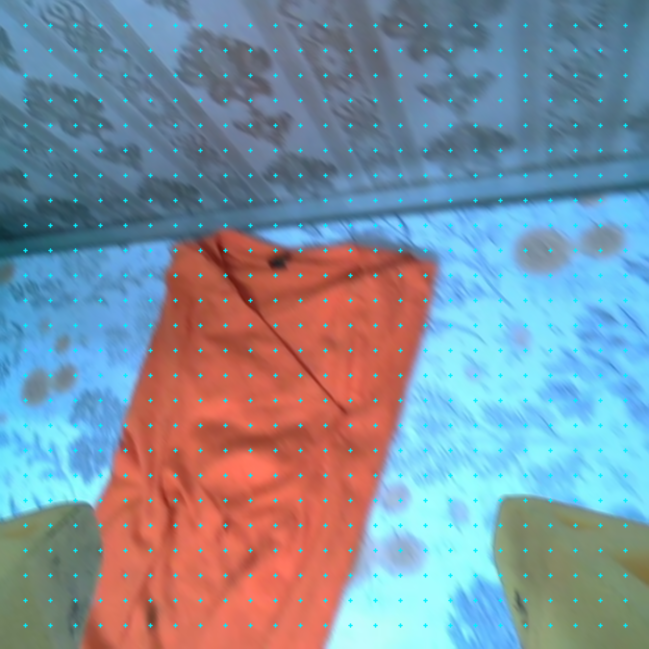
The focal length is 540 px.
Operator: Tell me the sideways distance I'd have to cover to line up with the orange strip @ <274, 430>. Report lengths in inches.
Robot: About 0.5 inches to the left, I think.
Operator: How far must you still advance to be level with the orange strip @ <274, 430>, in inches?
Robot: 11.0 inches from the fingertips.
